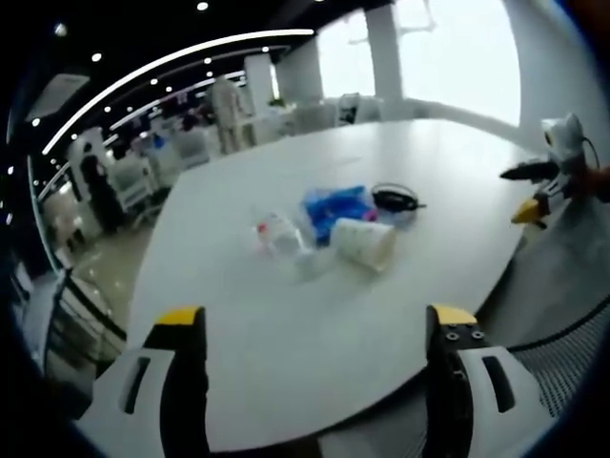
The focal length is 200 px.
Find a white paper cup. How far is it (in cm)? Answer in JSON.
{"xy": [365, 242], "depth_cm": 26.3}
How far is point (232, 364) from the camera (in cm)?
18.7
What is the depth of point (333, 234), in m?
0.300
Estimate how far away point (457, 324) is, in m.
0.074
